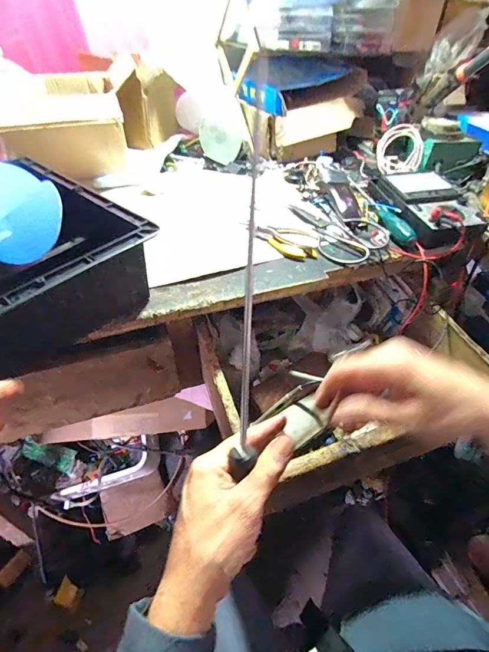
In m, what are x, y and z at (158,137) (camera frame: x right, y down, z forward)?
(-0.181, -0.398, 0.768)

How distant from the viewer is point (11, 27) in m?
0.686

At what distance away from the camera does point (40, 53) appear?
0.726 m

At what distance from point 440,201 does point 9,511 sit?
1009mm

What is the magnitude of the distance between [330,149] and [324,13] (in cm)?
22.1

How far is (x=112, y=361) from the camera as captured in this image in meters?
0.506

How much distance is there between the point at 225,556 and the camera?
0.247m

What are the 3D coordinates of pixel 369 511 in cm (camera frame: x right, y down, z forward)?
(20.6, 30.6, 59.9)

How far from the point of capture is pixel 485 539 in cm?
74.7

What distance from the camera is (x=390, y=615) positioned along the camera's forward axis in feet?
1.579

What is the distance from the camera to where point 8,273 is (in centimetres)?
40.0

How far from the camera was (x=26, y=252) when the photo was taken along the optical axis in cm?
38.5

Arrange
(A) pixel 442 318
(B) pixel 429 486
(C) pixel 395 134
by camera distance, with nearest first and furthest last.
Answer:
1. (A) pixel 442 318
2. (C) pixel 395 134
3. (B) pixel 429 486

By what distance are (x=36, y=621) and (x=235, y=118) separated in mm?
1243

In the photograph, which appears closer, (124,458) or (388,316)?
(388,316)

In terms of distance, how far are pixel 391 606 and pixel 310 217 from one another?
1.903 feet

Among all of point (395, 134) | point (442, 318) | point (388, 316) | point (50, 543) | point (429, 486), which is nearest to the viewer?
point (442, 318)

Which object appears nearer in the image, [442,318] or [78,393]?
[78,393]

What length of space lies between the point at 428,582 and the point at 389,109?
81.5 centimetres

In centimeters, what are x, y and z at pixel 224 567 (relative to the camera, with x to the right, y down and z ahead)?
(-1.3, 16.3, 24.6)

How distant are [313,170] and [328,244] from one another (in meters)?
0.221

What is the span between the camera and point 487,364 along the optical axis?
1.752ft

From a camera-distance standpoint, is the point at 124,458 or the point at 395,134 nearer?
the point at 395,134
